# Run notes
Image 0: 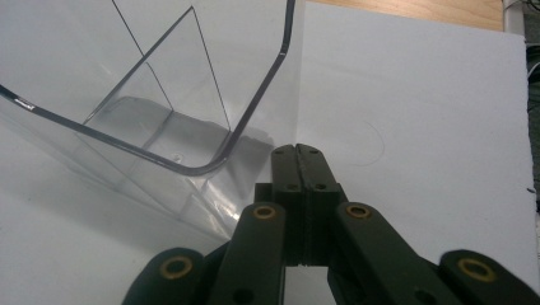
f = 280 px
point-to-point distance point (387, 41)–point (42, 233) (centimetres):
25
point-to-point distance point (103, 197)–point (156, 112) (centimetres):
6
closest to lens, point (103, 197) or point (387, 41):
point (103, 197)
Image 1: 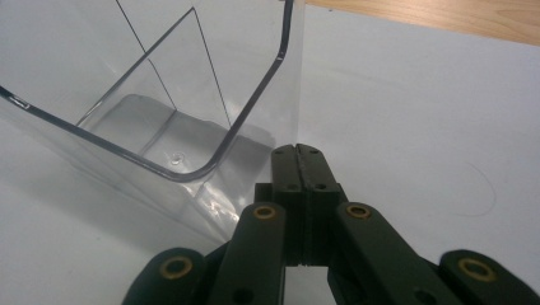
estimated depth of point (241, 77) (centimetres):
19
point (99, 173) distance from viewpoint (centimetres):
16
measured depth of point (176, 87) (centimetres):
19
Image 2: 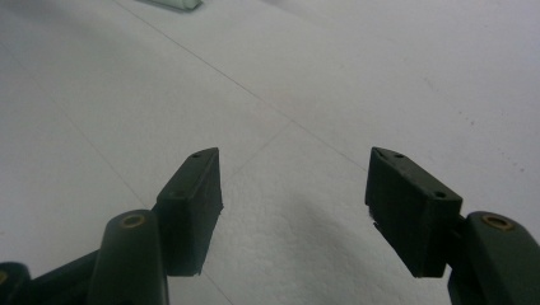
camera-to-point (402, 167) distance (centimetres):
8
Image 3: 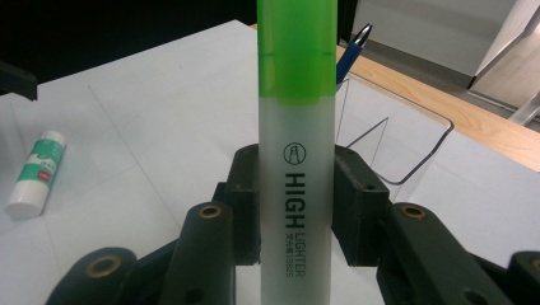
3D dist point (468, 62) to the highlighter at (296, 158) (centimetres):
168
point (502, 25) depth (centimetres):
121
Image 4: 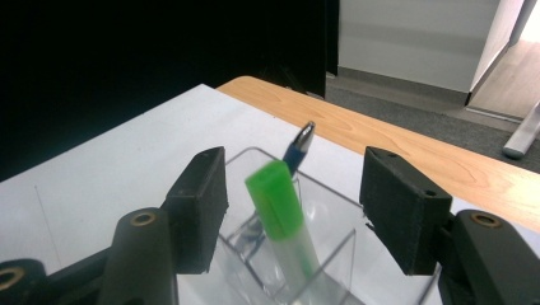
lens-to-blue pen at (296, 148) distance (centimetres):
15
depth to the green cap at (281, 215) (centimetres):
14
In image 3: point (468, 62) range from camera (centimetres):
137
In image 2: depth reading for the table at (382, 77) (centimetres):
19
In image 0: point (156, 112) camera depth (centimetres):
18
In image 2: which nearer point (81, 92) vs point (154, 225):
point (154, 225)
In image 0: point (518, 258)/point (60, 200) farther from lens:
point (60, 200)
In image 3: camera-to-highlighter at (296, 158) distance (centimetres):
8
